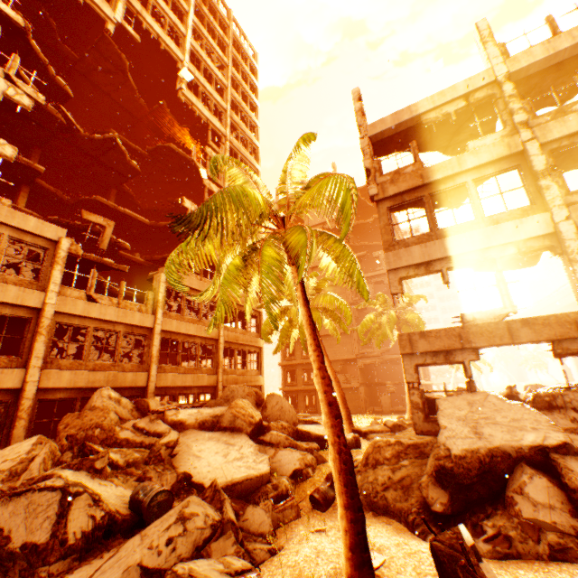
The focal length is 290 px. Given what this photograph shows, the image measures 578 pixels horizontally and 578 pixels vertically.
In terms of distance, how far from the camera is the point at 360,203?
1613 inches

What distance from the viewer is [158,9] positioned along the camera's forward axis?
21.5 metres

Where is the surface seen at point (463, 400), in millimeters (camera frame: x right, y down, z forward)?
(4540, 2898, 7508)

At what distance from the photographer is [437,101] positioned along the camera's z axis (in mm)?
11289

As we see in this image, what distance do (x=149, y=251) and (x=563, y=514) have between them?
95.6 feet

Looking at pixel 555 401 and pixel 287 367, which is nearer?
pixel 555 401

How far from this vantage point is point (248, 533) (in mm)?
6273

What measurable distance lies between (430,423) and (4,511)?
9633mm

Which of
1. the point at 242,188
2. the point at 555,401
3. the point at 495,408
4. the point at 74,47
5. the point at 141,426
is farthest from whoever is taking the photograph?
the point at 74,47

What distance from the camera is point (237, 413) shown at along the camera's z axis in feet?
36.9

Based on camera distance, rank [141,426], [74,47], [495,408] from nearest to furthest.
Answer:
[495,408]
[141,426]
[74,47]

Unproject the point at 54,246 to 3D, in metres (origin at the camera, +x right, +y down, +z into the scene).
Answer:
(-10.08, -1.85, 12.43)

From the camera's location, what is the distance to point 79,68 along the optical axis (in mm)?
20141

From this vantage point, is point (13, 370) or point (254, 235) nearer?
point (254, 235)

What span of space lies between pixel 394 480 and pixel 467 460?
2.48m

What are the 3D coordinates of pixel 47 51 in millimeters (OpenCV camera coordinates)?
(-15922, -15684, 19047)

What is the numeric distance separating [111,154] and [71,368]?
49.6ft

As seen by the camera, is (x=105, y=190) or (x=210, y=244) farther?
(x=105, y=190)

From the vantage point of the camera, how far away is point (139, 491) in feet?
18.6

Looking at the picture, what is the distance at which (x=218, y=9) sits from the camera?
29219mm

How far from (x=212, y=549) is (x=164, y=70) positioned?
98.6 feet

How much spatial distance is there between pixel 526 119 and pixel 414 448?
10.9 meters

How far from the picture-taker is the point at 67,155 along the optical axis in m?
19.7
